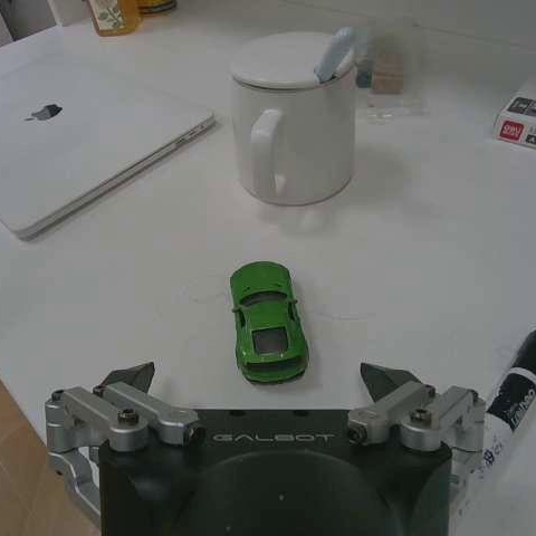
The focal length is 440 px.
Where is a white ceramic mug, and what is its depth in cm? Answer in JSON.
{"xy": [293, 117], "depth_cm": 27.5}
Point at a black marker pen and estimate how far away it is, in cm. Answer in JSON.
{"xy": [518, 383], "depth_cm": 20.5}
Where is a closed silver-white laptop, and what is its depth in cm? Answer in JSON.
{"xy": [54, 139], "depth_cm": 41.2}
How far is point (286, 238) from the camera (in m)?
0.307
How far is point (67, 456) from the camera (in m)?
0.161
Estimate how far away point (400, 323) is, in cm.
25.1
